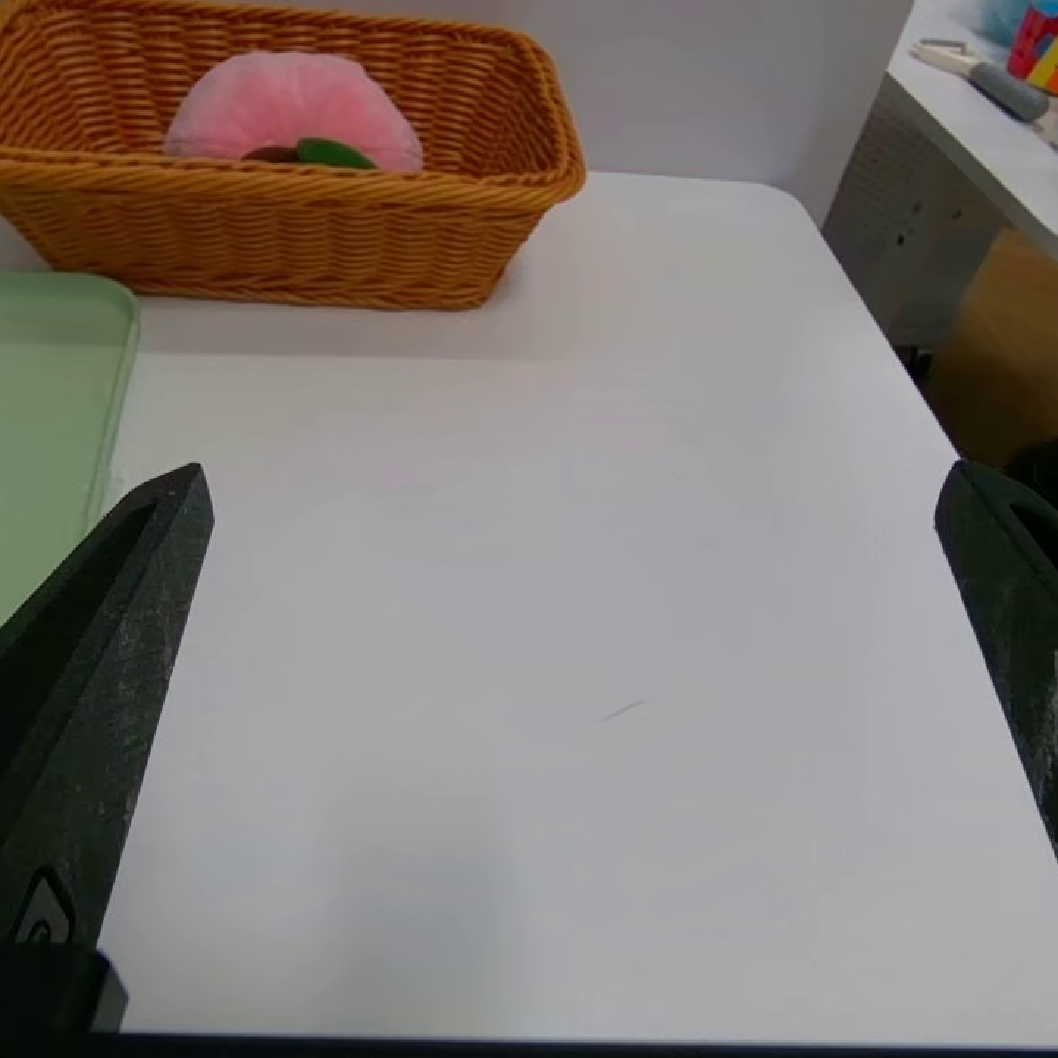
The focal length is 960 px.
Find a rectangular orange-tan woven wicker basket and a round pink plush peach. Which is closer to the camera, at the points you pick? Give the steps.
Rectangular orange-tan woven wicker basket: pixel (72, 75), depth ≈ 52.3 cm
Round pink plush peach: pixel (275, 97), depth ≈ 42.9 cm
Depths: 42.9 < 52.3
Closer: round pink plush peach
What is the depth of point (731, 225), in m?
0.597
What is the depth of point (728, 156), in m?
0.627
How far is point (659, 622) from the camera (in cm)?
37.9
